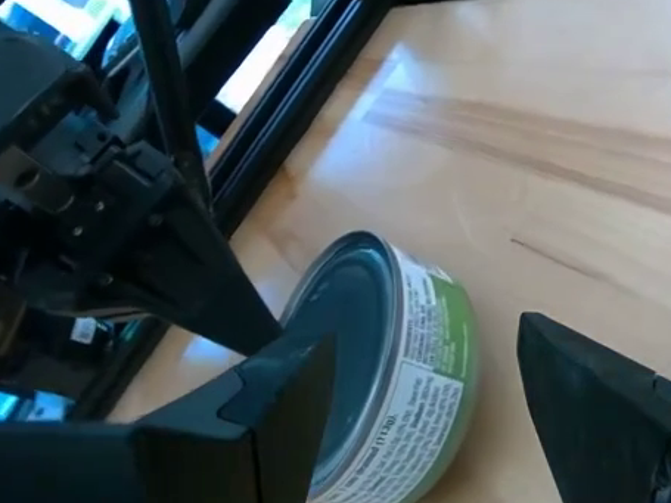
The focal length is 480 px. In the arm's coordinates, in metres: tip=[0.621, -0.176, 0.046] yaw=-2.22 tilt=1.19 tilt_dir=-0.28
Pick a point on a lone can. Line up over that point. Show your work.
Lone can: at (375, 369)
Going straight down, the gripper lands at: (534, 393)
Error right in the image ~ -0.020 m
Error up in the image ~ -0.002 m
Image right, in the arm's axes = (cos(yaw), sin(yaw)) = (cos(-2.22), sin(-2.22)) = (-0.605, -0.797)
Image up, in the arm's axes = (-sin(yaw), cos(yaw)) = (0.797, -0.605)
Move = error right * image right + error up * image up = -0.020 * (-0.605, -0.797) + (-0.002) * (0.797, -0.605) = (0.011, 0.017) m
Goal = tip + move = (0.621, -0.176) + (0.011, 0.017) = (0.632, -0.159) m
Length of the move = sqrt(0.011**2 + 0.017**2) = 0.02025 m
Lined up before moving (within 0.02 m)? 0.02025 >= 0.02, so no
